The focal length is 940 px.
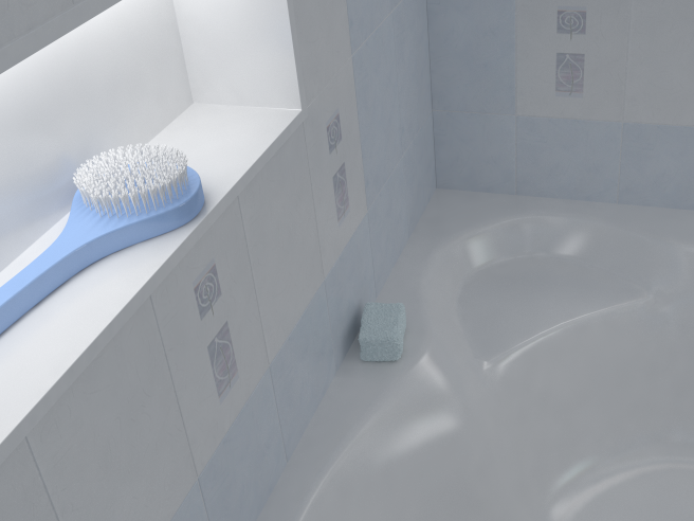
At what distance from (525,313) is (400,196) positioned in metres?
0.39

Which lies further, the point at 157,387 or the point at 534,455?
the point at 534,455

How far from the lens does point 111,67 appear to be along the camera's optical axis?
137cm

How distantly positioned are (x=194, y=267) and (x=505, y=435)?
3.13 feet

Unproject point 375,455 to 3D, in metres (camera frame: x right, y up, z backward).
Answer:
(0.05, -0.36, -1.72)

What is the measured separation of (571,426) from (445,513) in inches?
16.7

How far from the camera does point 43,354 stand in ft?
3.43

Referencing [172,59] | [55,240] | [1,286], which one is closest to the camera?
[1,286]

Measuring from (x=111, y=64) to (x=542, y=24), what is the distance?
3.61ft

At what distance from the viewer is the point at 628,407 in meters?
2.13

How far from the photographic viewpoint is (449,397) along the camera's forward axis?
1844 millimetres

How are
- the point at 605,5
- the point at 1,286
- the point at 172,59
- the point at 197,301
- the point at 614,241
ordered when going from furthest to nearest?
the point at 614,241 > the point at 605,5 > the point at 172,59 > the point at 197,301 > the point at 1,286

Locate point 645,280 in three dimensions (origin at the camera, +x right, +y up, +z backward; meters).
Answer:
(0.69, -0.05, -2.12)

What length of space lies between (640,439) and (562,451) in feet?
0.67

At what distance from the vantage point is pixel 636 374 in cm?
211

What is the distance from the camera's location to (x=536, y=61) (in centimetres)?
216

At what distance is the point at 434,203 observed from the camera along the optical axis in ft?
7.77

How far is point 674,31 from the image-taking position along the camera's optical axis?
6.59 feet

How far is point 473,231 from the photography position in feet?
7.39

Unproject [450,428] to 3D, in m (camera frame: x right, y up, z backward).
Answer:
(0.20, -0.33, -1.82)

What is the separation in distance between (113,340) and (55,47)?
415mm

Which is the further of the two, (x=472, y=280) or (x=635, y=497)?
(x=472, y=280)

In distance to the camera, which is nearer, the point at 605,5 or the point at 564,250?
the point at 605,5
